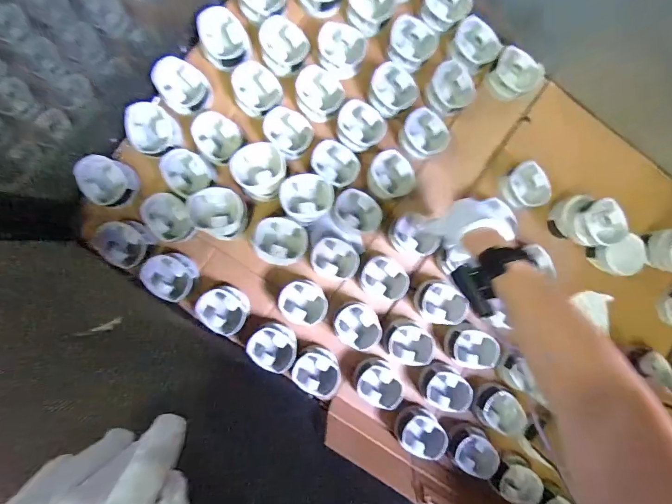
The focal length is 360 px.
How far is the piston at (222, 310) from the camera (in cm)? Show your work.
Opposite edges: (198, 298), (244, 323)
Actual size ≈ 8.9 cm
Size in the image = √((244 − 198)² + (323 − 298)²) = 52 px
Distance = focal length × actual size / size in the image = 360 × 8.9 / 52 = 61.6 cm
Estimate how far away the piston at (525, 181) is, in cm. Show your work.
Opposite edges: (499, 185), (551, 185)
Actual size ≈ 9.2 cm
Size in the image = 551 − 499 = 52 px
Distance = focal length × actual size / size in the image = 360 × 9.2 / 52 = 63.7 cm
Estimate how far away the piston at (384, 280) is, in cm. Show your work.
Opposite edges: (361, 268), (408, 288)
Actual size ≈ 8.9 cm
Size in the image = √((408 − 361)² + (288 − 268)²) = 51 px
Distance = focal length × actual size / size in the image = 360 × 8.9 / 51 = 62.8 cm
